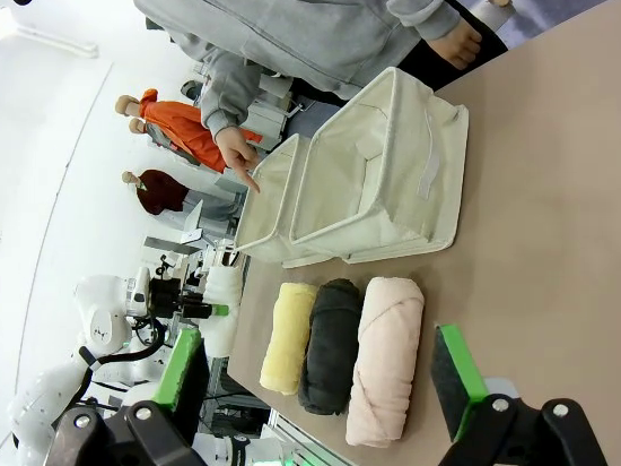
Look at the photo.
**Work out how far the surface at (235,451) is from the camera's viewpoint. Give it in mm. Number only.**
953

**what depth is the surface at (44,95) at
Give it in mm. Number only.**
4149

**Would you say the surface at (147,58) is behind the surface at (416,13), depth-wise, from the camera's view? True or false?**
true

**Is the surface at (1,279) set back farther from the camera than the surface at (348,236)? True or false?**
true

